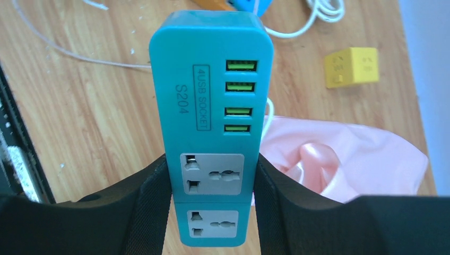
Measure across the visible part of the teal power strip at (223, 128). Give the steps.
True span ≈ 4.6 cm
Endpoints: (162, 128), (261, 128)
Span in the image = 261 - 162 = 99 px
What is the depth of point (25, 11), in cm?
25.7
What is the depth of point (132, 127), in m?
0.297
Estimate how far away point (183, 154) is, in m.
0.114
